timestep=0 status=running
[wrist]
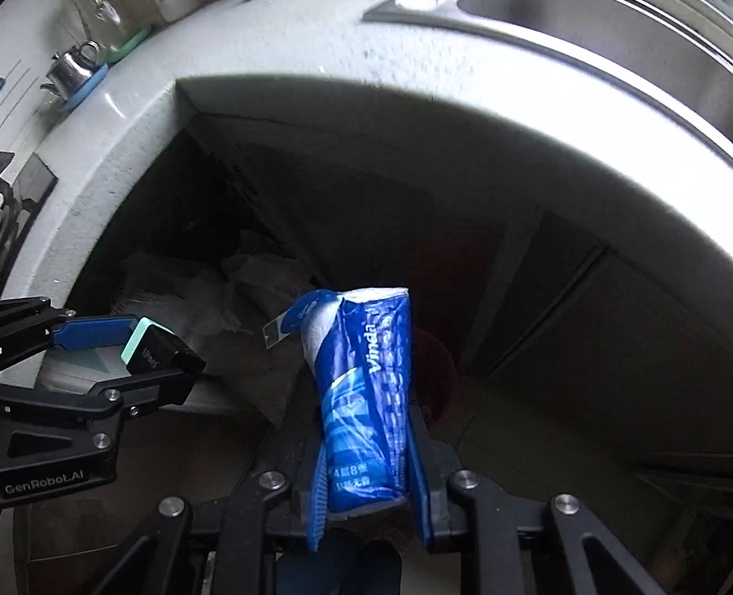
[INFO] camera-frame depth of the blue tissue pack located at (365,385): 10.3cm
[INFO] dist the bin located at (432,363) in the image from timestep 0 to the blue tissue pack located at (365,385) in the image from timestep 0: 57.7cm
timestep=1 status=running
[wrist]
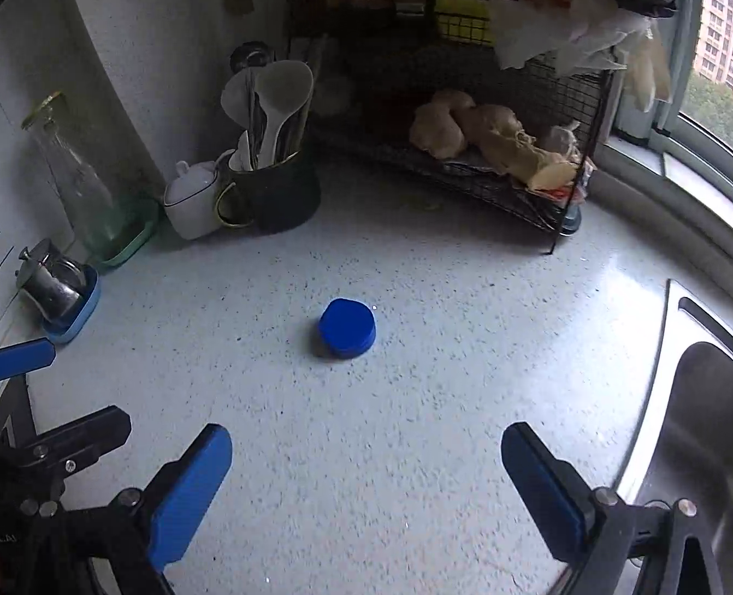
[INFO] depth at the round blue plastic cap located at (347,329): 24.8cm
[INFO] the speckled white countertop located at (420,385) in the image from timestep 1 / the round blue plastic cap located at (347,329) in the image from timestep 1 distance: 6.9cm
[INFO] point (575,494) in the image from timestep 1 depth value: 6.0cm
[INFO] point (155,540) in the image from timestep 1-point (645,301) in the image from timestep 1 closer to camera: Point (155,540) in the image from timestep 1
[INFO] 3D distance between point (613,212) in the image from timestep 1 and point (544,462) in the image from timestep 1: 38.8cm
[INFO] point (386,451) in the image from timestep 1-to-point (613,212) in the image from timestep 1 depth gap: 10.6cm
